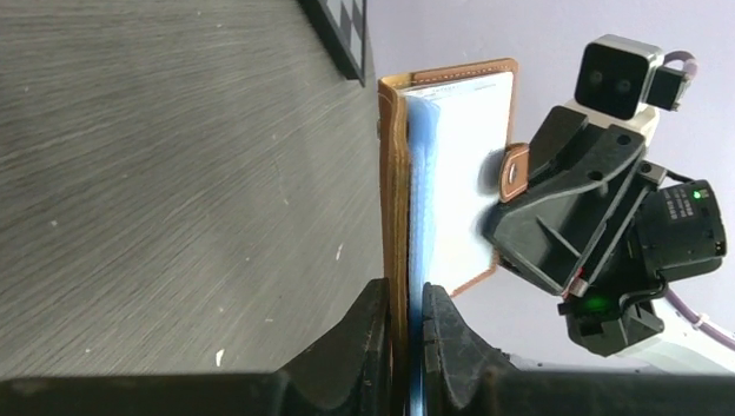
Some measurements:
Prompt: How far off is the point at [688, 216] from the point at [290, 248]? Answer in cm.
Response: 28.8 cm.

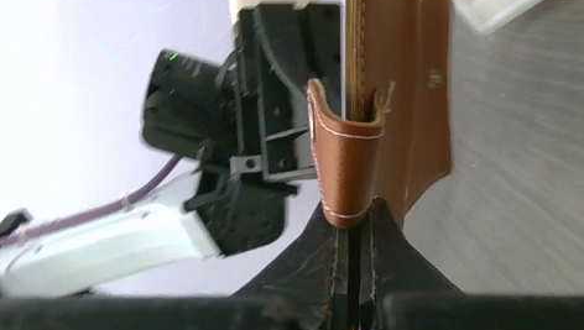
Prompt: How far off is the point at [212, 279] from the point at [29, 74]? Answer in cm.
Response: 39.9 cm.

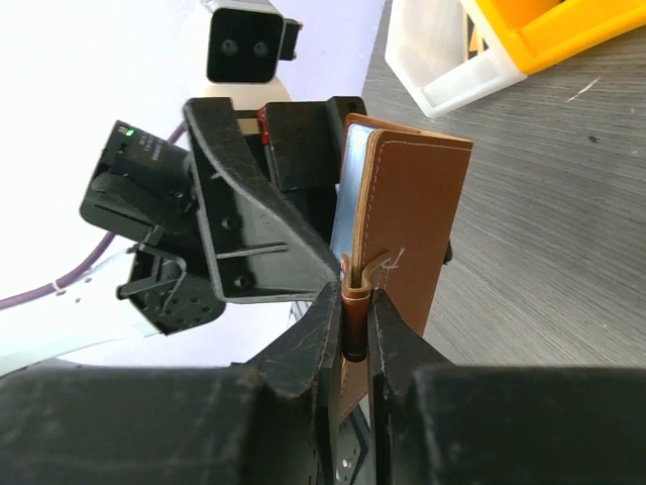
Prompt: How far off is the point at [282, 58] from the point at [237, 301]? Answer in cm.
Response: 14.2 cm.

